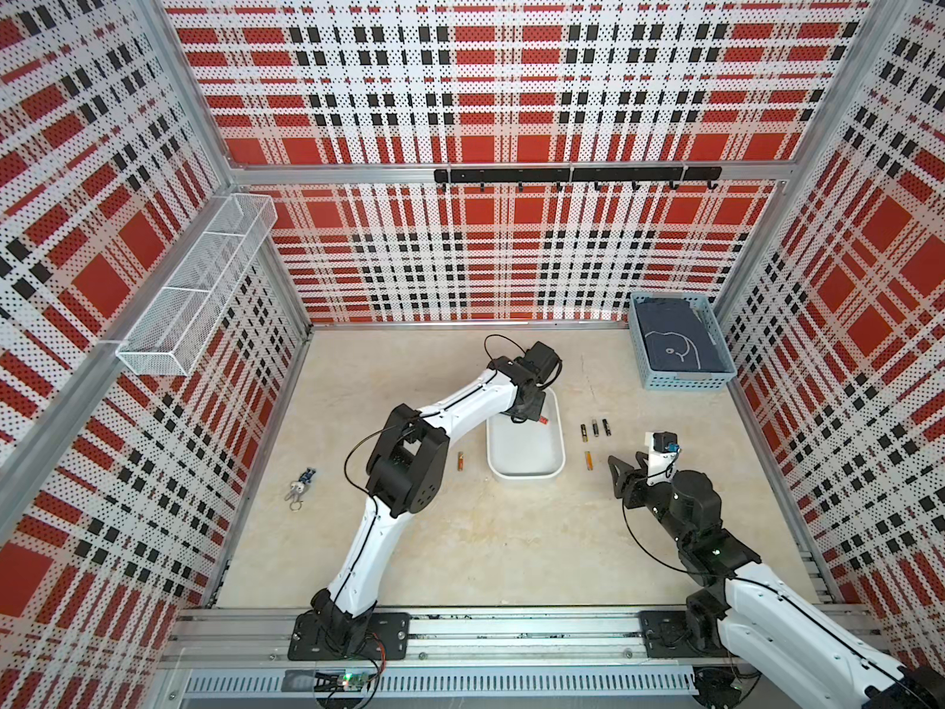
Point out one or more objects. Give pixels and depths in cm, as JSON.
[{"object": "black hook rail", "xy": [712, 174], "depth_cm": 90.3}, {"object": "white wire mesh shelf", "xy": [168, 340], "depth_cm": 69.3}, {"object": "green circuit board", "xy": [355, 680], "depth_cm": 69.9}, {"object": "dark blue cloth in basket", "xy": [675, 338], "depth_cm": 108.5}]
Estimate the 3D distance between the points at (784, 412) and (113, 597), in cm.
130.3
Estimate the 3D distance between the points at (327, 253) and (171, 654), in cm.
86.6
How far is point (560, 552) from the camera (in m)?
0.85
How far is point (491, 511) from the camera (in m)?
0.90
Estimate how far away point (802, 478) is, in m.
0.94
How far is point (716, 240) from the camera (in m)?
1.08
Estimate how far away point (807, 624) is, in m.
0.50
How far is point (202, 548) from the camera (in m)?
0.85
